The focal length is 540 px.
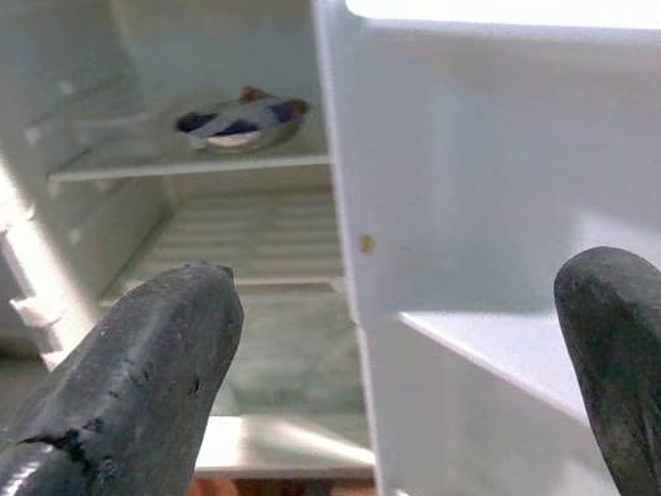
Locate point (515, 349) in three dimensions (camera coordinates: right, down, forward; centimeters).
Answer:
(11.5, 6.3, 32.5)

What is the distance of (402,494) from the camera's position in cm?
48.0

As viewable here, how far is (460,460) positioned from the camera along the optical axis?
45.3 centimetres

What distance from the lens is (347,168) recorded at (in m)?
0.325

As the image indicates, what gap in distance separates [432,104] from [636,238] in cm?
13.4

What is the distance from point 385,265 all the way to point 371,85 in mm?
123

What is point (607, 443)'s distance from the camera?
0.081 meters

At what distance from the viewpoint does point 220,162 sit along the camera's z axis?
579mm

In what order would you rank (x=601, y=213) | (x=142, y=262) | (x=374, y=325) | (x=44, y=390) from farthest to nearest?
(x=142, y=262) > (x=374, y=325) > (x=601, y=213) > (x=44, y=390)

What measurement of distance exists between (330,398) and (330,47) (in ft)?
1.885

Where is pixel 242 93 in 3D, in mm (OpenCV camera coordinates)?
(-119, -209, 729)

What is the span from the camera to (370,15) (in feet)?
0.888

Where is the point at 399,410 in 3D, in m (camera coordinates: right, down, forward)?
(0.056, 0.131, 0.428)

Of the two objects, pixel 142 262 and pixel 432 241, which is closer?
pixel 432 241

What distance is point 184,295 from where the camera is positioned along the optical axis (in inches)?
3.17

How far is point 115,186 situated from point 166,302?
741mm

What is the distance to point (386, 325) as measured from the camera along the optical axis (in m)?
0.383

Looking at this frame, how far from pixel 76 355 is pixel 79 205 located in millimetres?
672

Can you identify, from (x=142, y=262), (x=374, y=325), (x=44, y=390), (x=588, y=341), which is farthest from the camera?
(x=142, y=262)

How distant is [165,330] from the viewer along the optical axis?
7.2 centimetres

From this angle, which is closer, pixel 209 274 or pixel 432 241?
pixel 209 274

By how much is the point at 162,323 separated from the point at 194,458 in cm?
2.6

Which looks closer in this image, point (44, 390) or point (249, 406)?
point (44, 390)
